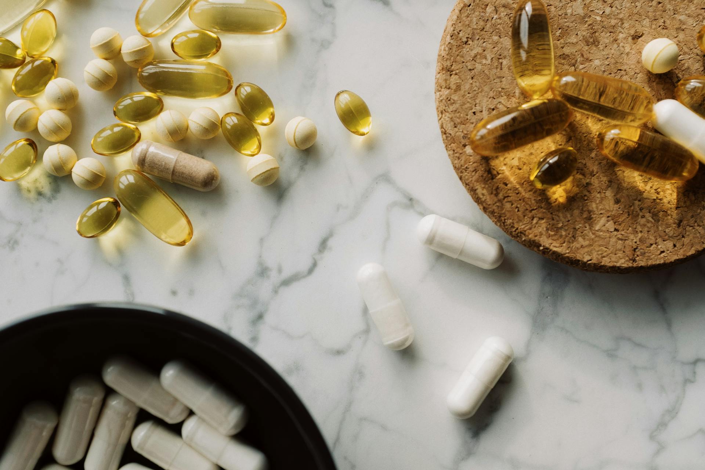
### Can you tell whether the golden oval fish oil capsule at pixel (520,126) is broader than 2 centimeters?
No.

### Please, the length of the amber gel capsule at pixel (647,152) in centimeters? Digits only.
2.3

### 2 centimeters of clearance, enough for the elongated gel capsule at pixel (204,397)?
Yes.

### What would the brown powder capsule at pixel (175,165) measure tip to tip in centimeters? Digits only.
2.2

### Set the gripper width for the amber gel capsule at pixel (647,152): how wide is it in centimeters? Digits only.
0.9

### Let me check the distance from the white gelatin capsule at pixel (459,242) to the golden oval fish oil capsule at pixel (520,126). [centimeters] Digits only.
3.2

